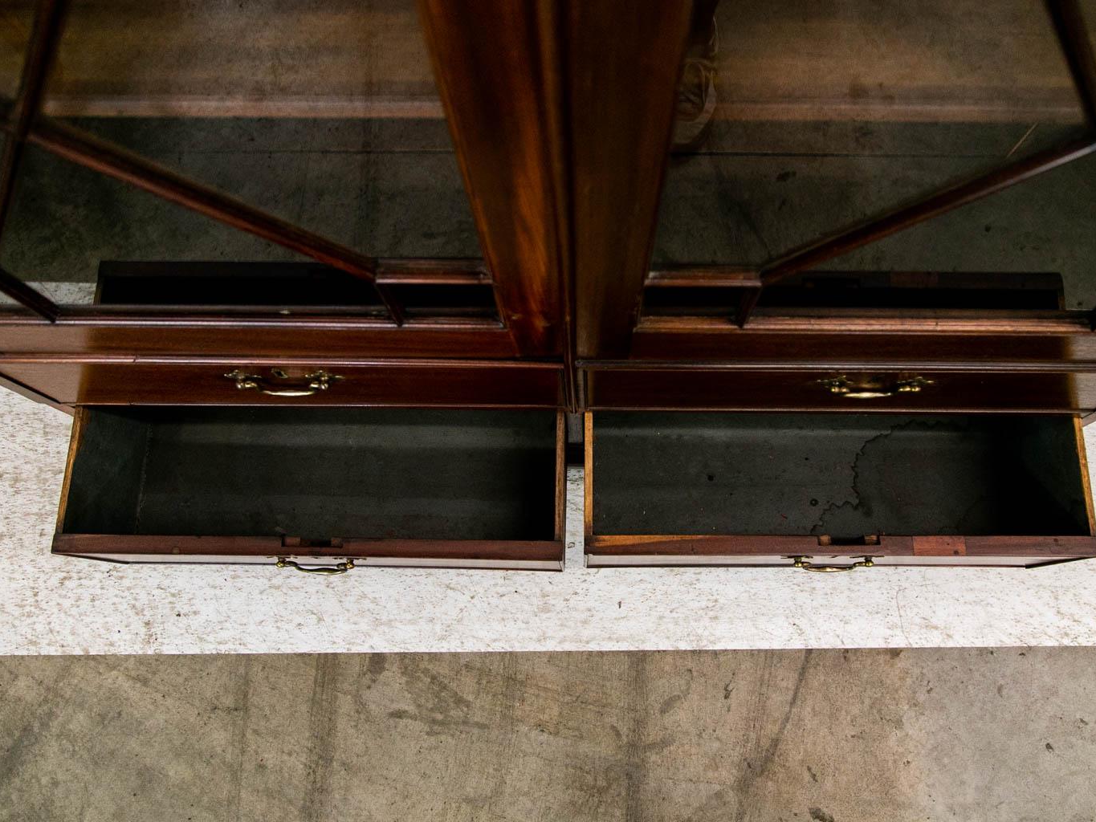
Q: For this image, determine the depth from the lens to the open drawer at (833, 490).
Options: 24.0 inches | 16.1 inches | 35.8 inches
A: 35.8 inches
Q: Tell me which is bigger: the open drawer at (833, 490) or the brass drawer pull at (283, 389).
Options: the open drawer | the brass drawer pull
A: the open drawer
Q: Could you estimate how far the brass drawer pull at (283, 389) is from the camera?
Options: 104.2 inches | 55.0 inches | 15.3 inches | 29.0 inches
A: 29.0 inches
